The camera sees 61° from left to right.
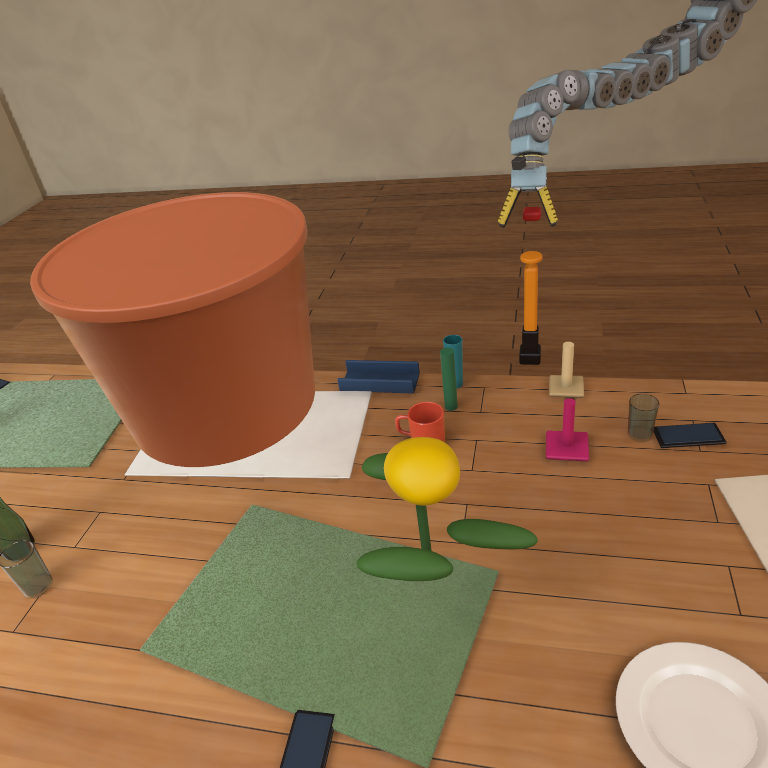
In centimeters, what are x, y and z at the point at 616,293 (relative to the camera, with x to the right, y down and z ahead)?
(129.5, -50.4, 365.6)

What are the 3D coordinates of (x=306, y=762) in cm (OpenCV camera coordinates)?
(-12.5, 61.1, 105.9)

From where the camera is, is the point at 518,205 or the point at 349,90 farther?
the point at 349,90

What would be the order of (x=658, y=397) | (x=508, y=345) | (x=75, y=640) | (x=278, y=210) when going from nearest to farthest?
(x=278, y=210) → (x=75, y=640) → (x=658, y=397) → (x=508, y=345)

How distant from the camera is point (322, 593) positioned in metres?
1.32

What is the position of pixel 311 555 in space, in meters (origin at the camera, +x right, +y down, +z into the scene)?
(-0.155, 0.367, 1.406)

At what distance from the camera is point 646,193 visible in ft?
15.51

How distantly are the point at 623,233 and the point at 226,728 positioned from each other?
3938mm

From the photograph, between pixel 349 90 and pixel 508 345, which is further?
pixel 349 90

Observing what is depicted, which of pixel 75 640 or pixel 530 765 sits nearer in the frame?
pixel 530 765

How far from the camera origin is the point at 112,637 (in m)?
1.31

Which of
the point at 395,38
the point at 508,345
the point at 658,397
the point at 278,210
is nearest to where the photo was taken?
the point at 278,210

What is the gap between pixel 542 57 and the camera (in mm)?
4825

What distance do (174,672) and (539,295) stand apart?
118.28 inches

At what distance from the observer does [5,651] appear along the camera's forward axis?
4.306 feet

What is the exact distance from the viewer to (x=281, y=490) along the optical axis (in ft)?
5.21

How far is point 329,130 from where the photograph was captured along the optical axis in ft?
17.97

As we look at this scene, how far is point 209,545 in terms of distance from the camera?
1.47 meters

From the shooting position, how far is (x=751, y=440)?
5.036 ft

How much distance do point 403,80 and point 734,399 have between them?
4280 millimetres

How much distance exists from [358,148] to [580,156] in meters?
1.81

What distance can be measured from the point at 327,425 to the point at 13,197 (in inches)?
221.83

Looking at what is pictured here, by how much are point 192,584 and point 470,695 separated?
2.026 ft
